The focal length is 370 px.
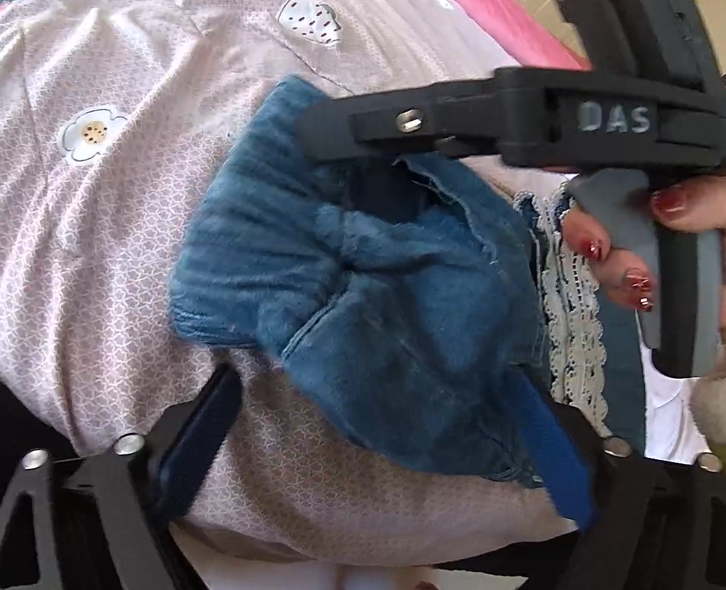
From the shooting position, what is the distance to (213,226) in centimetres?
9.5

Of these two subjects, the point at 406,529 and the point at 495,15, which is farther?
the point at 495,15

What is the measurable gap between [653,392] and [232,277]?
44.2 centimetres

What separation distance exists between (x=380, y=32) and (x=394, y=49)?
0.029m

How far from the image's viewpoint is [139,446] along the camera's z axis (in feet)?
0.228

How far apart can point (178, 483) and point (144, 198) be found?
4.02 inches

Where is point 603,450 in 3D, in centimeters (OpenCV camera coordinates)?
(5.4, 3.6, 6.6)

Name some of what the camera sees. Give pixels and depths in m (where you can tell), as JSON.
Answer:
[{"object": "folded pants", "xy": [402, 303]}, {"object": "bed", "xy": [68, 188], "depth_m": 0.103}]

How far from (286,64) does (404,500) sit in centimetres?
25.3

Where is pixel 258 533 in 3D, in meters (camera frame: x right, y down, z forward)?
(-0.040, 0.091, 0.117)

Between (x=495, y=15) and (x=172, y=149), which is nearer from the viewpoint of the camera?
(x=172, y=149)

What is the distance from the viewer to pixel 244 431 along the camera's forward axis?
121 millimetres

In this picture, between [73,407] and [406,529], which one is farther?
[406,529]

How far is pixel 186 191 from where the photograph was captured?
12.9cm

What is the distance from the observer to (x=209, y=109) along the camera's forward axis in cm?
14.7

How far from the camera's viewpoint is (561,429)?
7.7 cm

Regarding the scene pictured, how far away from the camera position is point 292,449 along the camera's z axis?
12.7 cm

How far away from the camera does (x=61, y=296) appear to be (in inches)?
3.76
